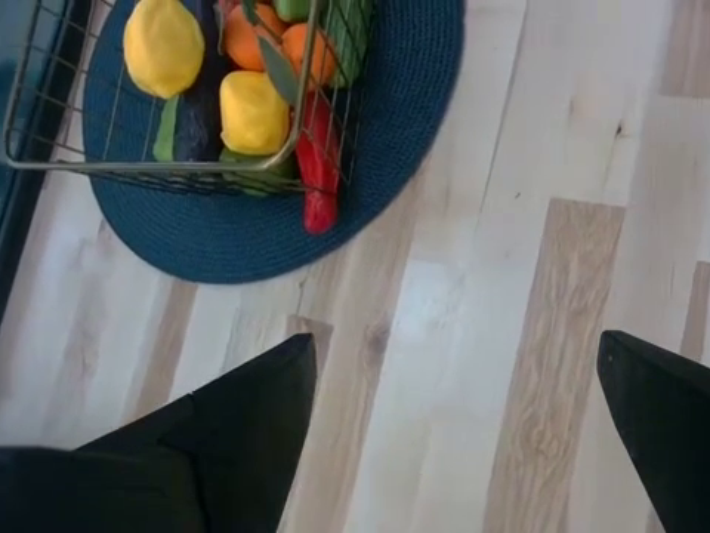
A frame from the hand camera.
**Estimate the red pepper located at x=317, y=145's real width, not how big it looks in the image. [inches]**
~1.0 inches.

**How far does the red pepper located at x=317, y=145 extend at its longest (inches)?**
~3.8 inches.

